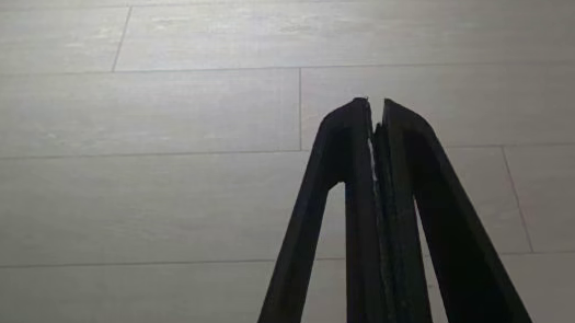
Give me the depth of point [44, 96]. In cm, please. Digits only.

117

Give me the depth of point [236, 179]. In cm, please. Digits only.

102

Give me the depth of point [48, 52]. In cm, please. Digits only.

125

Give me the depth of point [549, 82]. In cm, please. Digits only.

114

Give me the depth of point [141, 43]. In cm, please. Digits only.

125

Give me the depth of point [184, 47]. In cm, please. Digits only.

124

